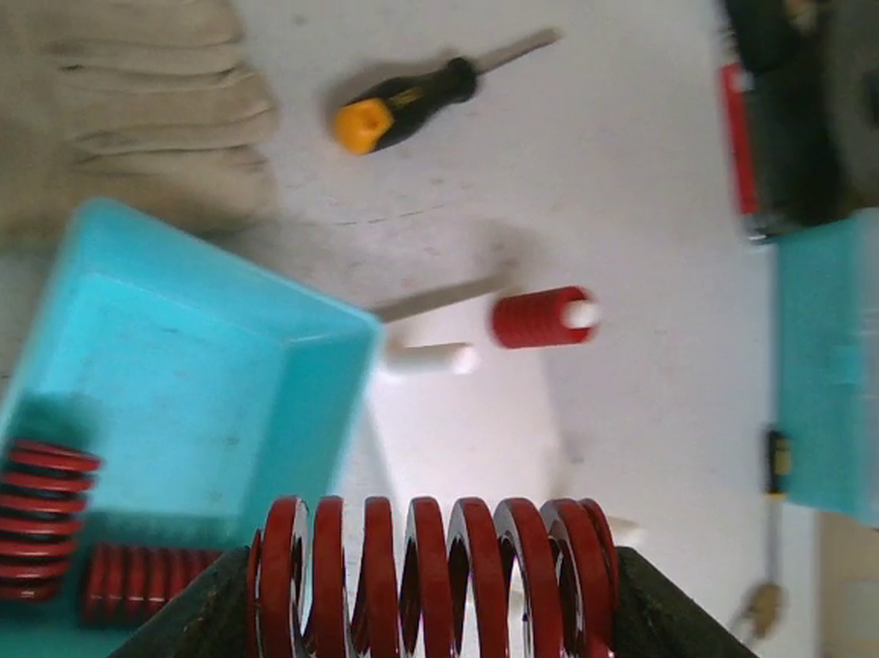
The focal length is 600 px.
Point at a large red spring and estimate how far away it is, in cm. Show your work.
Pixel: (25, 544)
Opposite edges: (9, 599), (56, 447)
Size in pixels = √((56 − 9)² + (599 − 447)²) = 159 px
Real size ≈ 5.2 cm
Distance from the camera = focal length × real size ÷ size in pixels = 600 × 5.2 ÷ 159 = 19.6 cm
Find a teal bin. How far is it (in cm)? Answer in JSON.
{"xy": [182, 364], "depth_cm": 25.4}
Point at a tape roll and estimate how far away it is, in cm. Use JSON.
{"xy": [861, 52], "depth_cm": 52.5}
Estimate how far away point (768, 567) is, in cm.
54.0
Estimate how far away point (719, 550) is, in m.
0.494
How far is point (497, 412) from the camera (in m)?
0.339
